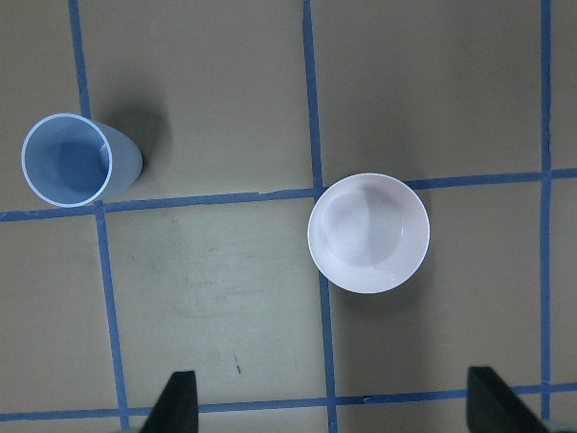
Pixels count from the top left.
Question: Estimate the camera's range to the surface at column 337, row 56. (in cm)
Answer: 45.8

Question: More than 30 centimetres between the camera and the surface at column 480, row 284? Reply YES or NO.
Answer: YES

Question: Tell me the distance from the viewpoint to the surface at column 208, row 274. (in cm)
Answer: 49.1

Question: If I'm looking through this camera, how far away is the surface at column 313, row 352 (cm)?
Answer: 49.7

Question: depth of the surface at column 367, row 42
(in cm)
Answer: 45.5

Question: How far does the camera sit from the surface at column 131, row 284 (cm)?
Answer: 49.6

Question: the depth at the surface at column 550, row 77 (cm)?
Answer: 45.2

